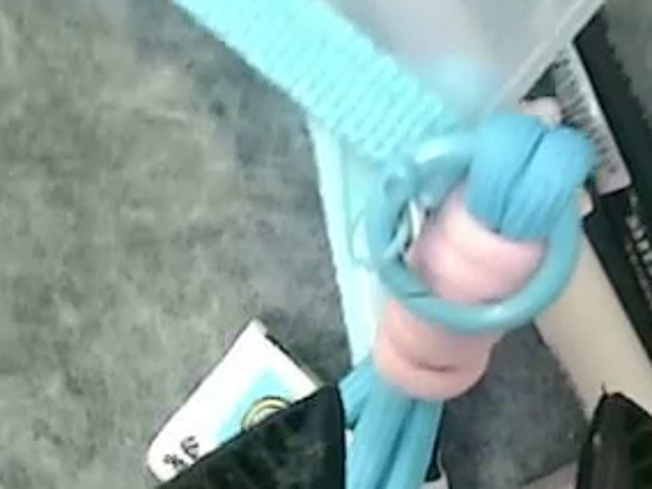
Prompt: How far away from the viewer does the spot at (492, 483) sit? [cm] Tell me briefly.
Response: I'd say 15.6 centimeters.

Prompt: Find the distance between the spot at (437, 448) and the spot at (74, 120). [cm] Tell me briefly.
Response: Best guess: 7.2 centimeters.

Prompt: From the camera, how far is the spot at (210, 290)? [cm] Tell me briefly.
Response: I'd say 15.8 centimeters.

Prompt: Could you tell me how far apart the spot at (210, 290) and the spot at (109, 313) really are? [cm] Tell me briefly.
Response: The distance is about 1.6 centimeters.

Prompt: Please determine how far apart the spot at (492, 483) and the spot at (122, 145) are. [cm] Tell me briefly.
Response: Straight line: 7.5 centimeters.

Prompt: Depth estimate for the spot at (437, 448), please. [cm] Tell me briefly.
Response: Looks like 15.2 centimeters.

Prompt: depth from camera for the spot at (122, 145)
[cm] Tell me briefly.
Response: Its depth is about 15.7 centimeters.

